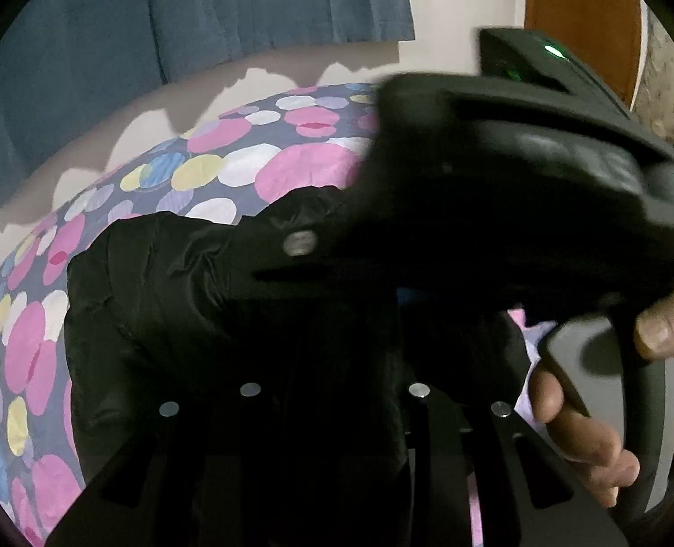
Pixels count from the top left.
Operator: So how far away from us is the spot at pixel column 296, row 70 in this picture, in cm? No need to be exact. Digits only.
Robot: 69
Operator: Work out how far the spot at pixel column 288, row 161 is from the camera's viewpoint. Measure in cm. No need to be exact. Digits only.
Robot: 40
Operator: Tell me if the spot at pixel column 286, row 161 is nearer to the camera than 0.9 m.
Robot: yes
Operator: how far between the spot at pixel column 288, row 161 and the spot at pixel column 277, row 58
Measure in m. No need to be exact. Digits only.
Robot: 0.53
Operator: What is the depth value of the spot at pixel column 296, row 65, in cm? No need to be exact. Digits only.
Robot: 67
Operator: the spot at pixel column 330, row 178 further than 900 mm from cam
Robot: no
